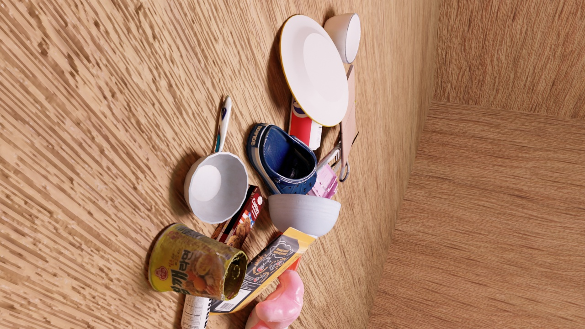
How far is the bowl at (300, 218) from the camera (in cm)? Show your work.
Endpoints: (268, 208), (338, 218)
Actual span ≈ 14.2 cm
Span in the image = √((338 - 268)² + (218 - 208)²) = 71 px
Focal length ≈ 420 px
Distance from the camera = focal length · actual span / span in the image = 420 · 14.2 / 71 = 84.0 cm
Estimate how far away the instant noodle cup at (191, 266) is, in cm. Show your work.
Endpoints: (148, 261), (247, 261)
Actual span ≈ 13.8 cm
Span in the image = 247 - 148 = 99 px
Distance from the camera = focal length · actual span / span in the image = 420 · 13.8 / 99 = 58.5 cm
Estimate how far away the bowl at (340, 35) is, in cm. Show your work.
Endpoints: (345, 13), (345, 63)
Actual span ≈ 11.8 cm
Span in the image = 63 - 13 = 50 px
Distance from the camera = focal length · actual span / span in the image = 420 · 11.8 / 50 = 99.1 cm
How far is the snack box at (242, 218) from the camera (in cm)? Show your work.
Endpoints: (257, 186), (225, 244)
Actual span ≈ 11.6 cm
Span in the image = √((257 - 225)² + (244 - 186)²) = 66 px
Distance from the camera = focal length · actual span / span in the image = 420 · 11.6 / 66 = 73.8 cm
